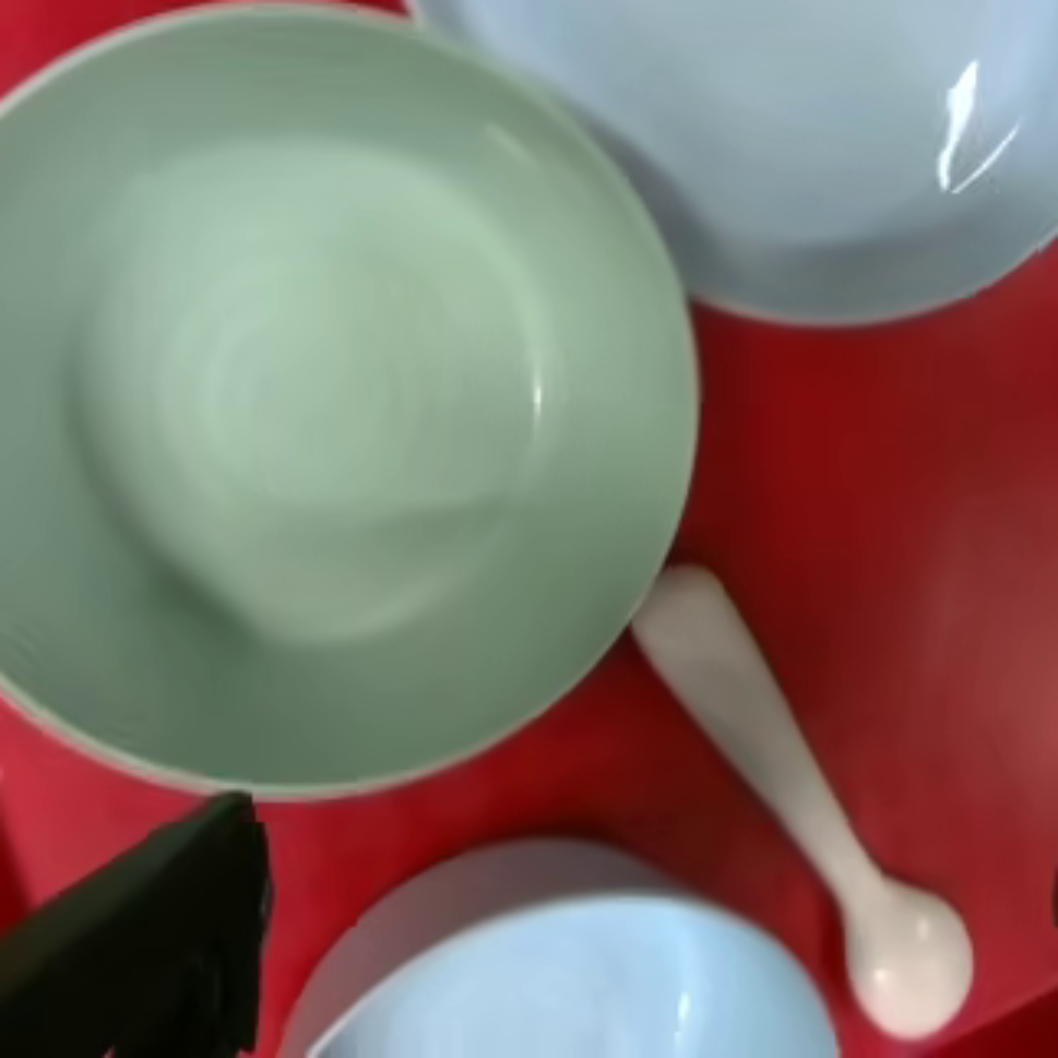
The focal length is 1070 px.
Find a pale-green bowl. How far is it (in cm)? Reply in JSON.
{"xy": [283, 384], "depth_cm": 20.0}
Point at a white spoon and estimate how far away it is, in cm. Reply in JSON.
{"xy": [771, 764], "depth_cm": 24.4}
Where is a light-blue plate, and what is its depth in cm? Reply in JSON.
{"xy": [787, 44], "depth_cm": 22.6}
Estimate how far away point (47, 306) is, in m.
0.174
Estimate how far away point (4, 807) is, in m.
0.193
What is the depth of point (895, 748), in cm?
26.6
